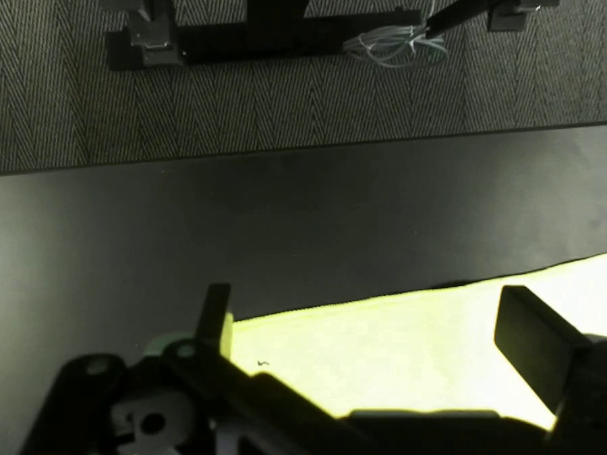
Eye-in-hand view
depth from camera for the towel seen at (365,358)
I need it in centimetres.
Roughly 38.8 cm.
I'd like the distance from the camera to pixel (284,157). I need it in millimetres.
Roughly 357 mm.
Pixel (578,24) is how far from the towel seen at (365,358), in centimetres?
Roughly 108.4 cm.
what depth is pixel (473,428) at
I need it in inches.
Roughly 3.7 in.
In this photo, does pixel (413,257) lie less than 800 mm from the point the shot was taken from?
Yep.
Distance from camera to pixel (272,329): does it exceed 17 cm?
Yep.
